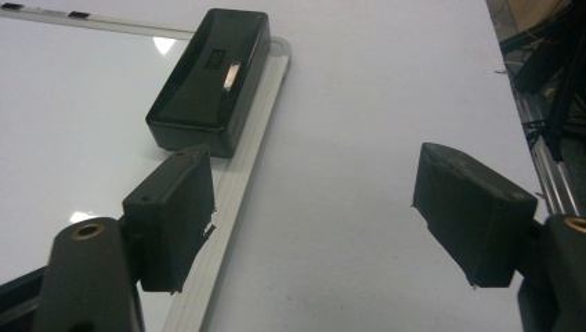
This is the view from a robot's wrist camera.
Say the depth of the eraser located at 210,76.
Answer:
~193 mm.
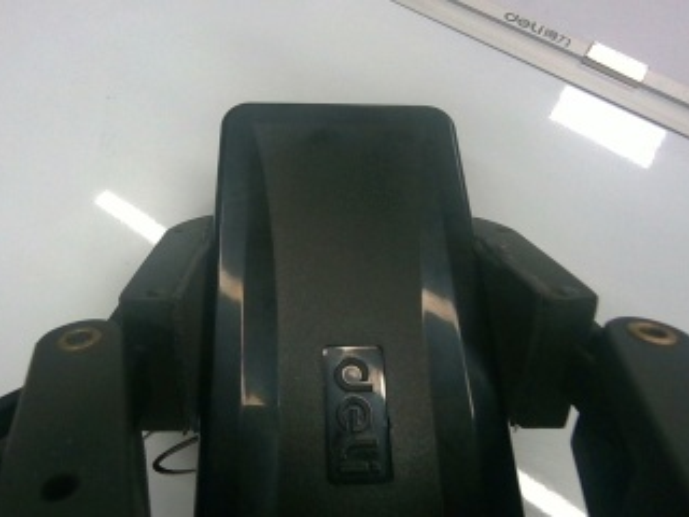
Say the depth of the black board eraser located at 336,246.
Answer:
~79 mm.
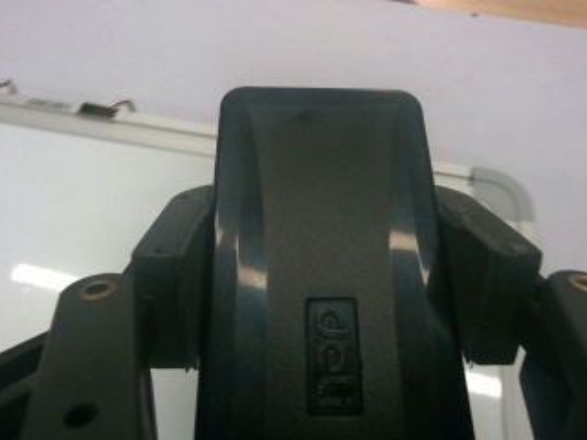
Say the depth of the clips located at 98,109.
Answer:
~191 mm.
